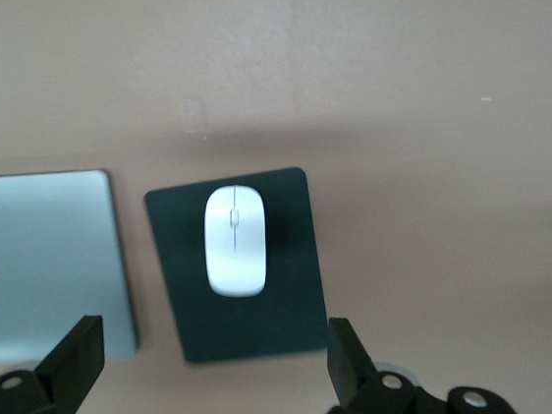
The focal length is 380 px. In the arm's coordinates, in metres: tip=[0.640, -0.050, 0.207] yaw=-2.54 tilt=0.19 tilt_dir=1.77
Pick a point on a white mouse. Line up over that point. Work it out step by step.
White mouse: at (234, 211)
Where the gripper would land: (246, 189)
Error right in the picture ≈ -0.011 m
Error up in the picture ≈ -0.018 m
Picture right, in the arm's axes = (cos(yaw), sin(yaw)) = (cos(-2.54), sin(-2.54)) = (-0.824, -0.566)
Picture up, in the arm's axes = (-sin(yaw), cos(yaw)) = (0.566, -0.824)
Move = error right * picture right + error up * picture up = -0.011 * (-0.824, -0.566) + (-0.018) * (0.566, -0.824) = (-0.001, 0.021) m
New position = tip + move = (0.640, -0.050) + (-0.001, 0.021) = (0.639, -0.029) m
Length of the move = sqrt((-0.001)^2 + 0.021^2) = 0.021 m
Lined up already (within 0.02 m)? 0.021 >= 0.02, so no
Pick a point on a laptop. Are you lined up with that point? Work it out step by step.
Laptop: at (23, 256)
Where the gripper would land: (246, 189)
Error right in the picture ≈ -0.232 m
Error up in the picture ≈ -0.070 m
Picture right, in the arm's axes = (cos(yaw), sin(yaw)) = (cos(-2.54), sin(-2.54)) = (-0.824, -0.566)
Picture up, in the arm's axes = (-sin(yaw), cos(yaw)) = (0.566, -0.824)
Move = error right * picture right + error up * picture up = -0.232 * (-0.824, -0.566) + (-0.070) * (0.566, -0.824) = (0.152, 0.189) m
New position = tip + move = (0.640, -0.050) + (0.152, 0.189) = (0.792, 0.139) m
Length of the move = sqrt(0.152^2 + 0.189^2) = 0.243 m
Lined up (within 0.02 m)? 0.243 >= 0.02, so no
